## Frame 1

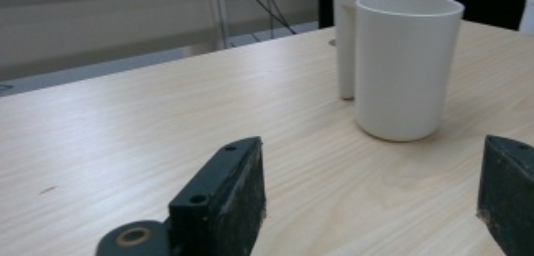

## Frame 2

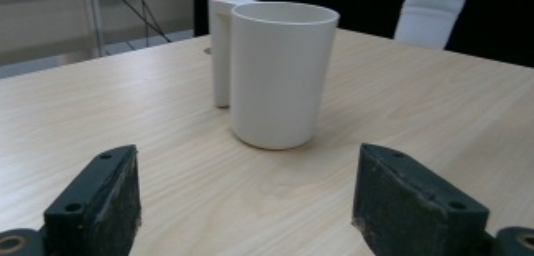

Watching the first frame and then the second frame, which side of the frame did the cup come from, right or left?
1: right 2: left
1
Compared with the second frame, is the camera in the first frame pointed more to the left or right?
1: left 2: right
1
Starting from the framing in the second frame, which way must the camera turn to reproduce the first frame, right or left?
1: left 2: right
1
